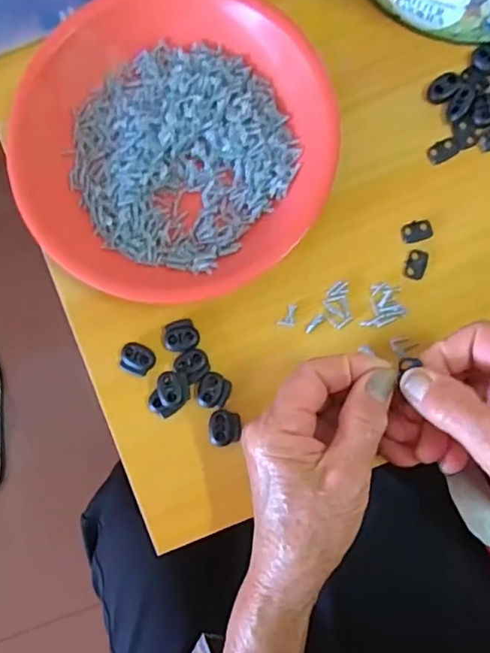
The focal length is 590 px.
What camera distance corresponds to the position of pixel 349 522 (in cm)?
28.5

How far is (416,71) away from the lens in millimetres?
399

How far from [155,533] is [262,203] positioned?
214mm

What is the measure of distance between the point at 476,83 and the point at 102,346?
283 mm

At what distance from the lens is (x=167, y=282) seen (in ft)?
1.20

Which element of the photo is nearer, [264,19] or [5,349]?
[264,19]

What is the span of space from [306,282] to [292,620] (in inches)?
7.79

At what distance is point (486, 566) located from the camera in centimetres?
42.4

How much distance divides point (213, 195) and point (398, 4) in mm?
159

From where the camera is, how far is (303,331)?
37.0 cm

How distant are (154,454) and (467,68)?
1.016 feet

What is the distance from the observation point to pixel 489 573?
423mm

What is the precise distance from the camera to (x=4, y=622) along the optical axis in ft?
2.66

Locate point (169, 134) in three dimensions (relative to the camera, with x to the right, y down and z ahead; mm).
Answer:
(-46, -116, 392)

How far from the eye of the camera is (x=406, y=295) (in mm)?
370

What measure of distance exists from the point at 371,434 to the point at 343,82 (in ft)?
0.76

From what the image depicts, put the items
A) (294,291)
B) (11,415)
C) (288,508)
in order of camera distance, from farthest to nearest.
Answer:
(11,415) → (294,291) → (288,508)

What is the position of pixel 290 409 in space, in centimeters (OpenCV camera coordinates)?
(2.3, 4.3, 29.7)

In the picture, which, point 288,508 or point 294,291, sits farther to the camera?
point 294,291

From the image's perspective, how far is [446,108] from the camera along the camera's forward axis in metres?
0.39

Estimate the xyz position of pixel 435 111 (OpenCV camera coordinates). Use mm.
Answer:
(119, -131, 393)

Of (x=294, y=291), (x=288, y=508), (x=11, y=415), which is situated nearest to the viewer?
(x=288, y=508)

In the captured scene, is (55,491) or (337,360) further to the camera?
(55,491)
